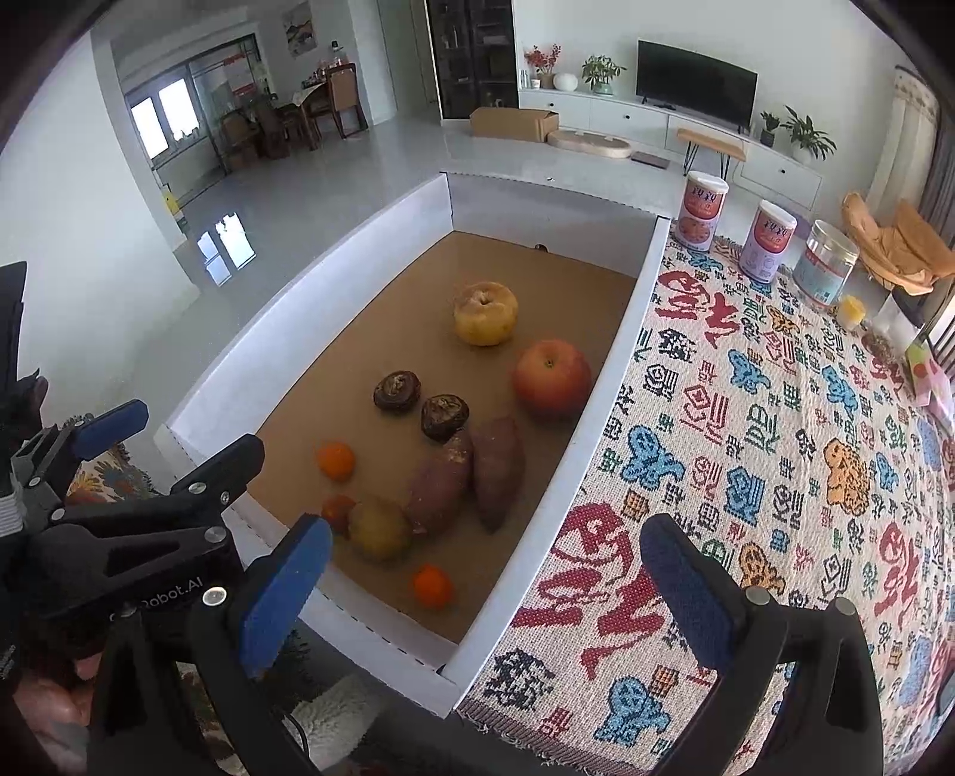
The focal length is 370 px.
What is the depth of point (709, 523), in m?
0.256
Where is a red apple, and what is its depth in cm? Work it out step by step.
Location: (552, 373)
Endpoints: (552, 339), (552, 418)
Size in the image = 418 - 339 = 79 px
True size ≈ 6.4 cm
Depth = focal length · true size / size in the image = 370 · 6.4 / 79 = 30.0 cm
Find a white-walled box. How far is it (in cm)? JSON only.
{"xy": [230, 402], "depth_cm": 29.0}
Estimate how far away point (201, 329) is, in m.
1.397
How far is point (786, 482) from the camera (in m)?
0.262
